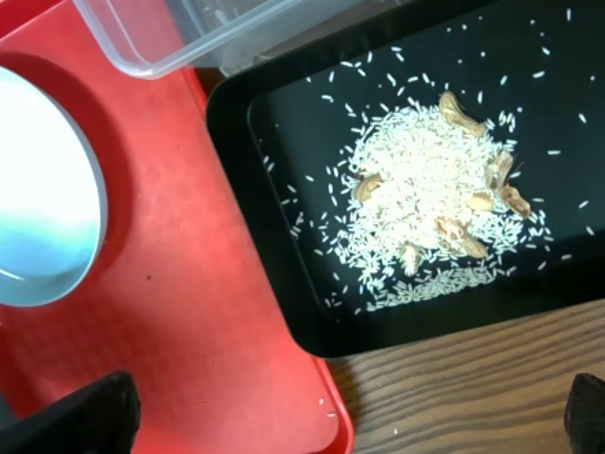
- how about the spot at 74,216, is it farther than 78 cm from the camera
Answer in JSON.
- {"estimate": false}
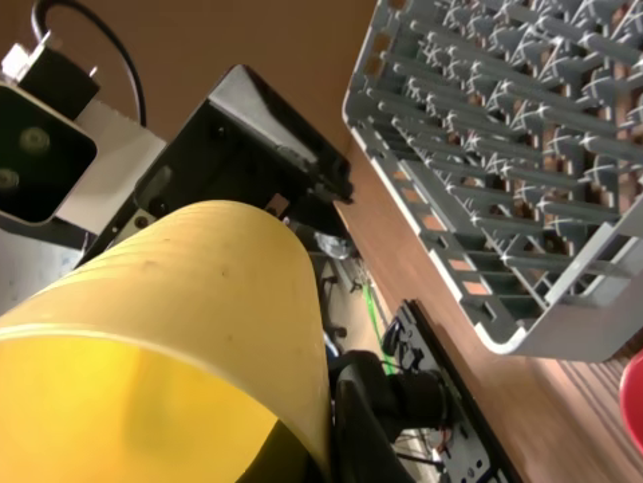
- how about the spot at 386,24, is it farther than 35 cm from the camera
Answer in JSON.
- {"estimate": true}
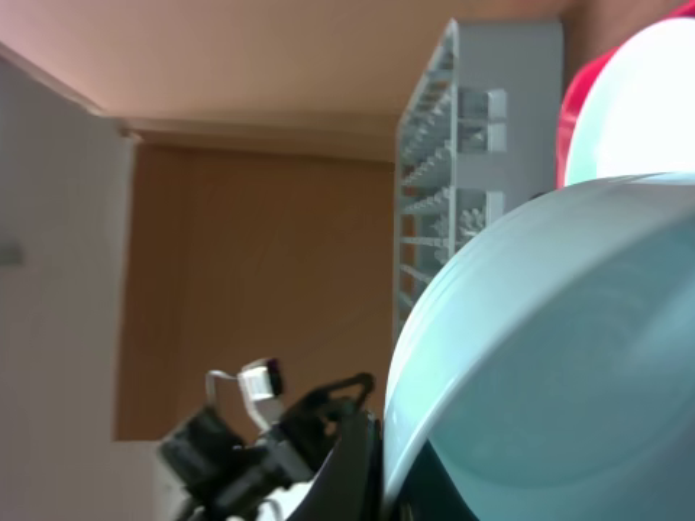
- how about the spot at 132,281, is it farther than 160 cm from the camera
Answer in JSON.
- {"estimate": false}
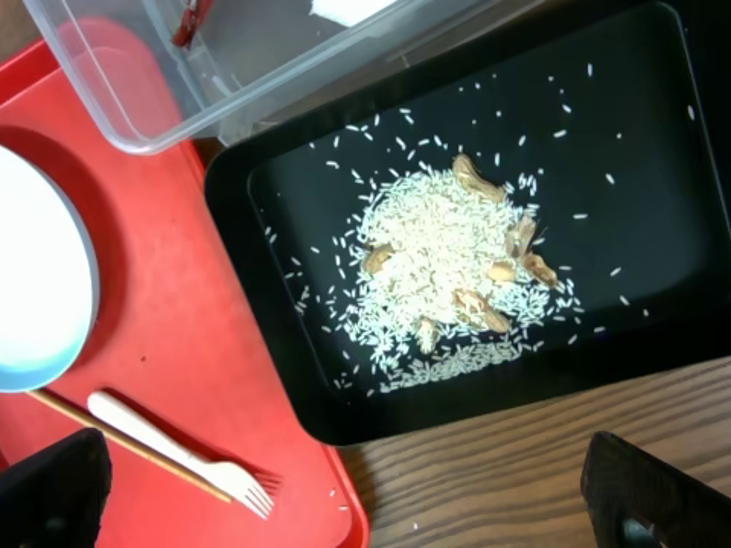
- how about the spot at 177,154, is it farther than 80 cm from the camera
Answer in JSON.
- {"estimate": false}
